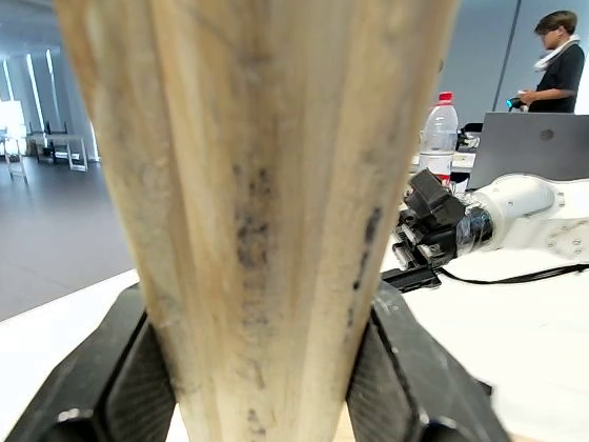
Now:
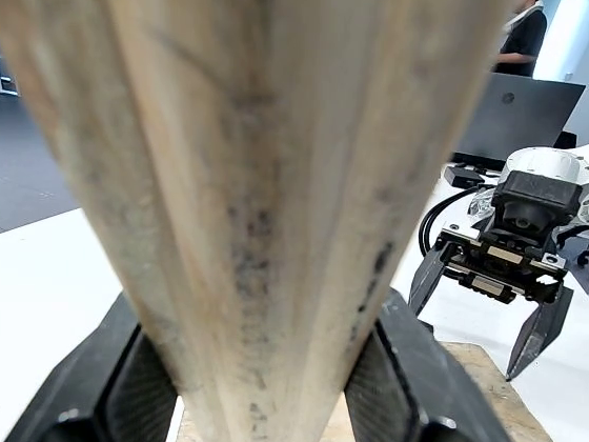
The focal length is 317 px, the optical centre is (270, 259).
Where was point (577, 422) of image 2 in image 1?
out of view
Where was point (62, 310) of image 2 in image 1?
hidden
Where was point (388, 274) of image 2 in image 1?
moved
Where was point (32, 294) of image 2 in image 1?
hidden
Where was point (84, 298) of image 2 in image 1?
hidden
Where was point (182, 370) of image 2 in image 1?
on the gripper
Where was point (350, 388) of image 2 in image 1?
on the gripper
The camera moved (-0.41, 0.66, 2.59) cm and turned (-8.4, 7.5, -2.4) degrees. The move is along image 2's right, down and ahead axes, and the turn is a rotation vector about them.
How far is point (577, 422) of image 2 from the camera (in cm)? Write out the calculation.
Same point in image 1: out of view, so can't triangulate
Estimated depth ≈ 24.5 cm
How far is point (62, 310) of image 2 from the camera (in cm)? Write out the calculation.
Same point in image 1: hidden, so can't triangulate
Estimated depth ≈ 27.3 cm
